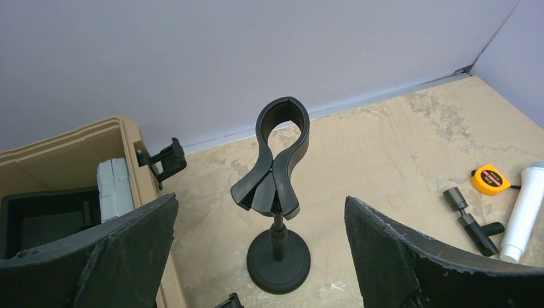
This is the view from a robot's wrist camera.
Query: Compute the depth of point column 314, row 228 in camera coordinates.
Result: roughly 512mm
Query: How far away from the viewer does point column 471, row 133 sit?
Result: roughly 640mm
Query: Length of the straight line joining point column 314, row 228 and point column 423, row 14?
Result: roughly 494mm
Query: What's the camera depth reading for point column 516, row 158?
Result: roughly 598mm
Query: Point column 423, row 14 nearer to the lens than point column 460, row 67?
Result: yes
Query: How far off is point column 323, row 69 from whoever took this picture?
Result: roughly 598mm
Query: How far are point column 269, row 53 and point column 471, row 133 from each other?
Result: roughly 506mm
